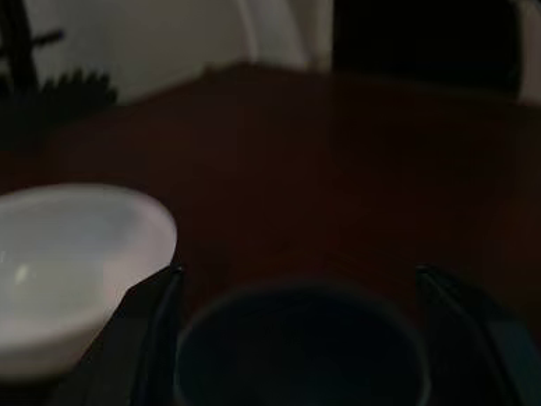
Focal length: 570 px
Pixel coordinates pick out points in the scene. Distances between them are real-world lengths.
Q1. Please estimate how far the point at x=34, y=253 lies from the point at x=448, y=350.
A1. Approximately 12.1 in

Q2. Could you tell me how far apart the point at x=48, y=276 and the point at x=124, y=306 really are?
A2. Approximately 11.0 in

Q3. Give me the range from the camera to the point at x=158, y=382.
A3. Approximately 3.1 in

Q4. Is the point at x=204, y=89 less than 20 in from the camera?
A4. No

Q5. How far from the point at x=158, y=382 is the point at x=455, y=295?
A5. Approximately 2.0 in

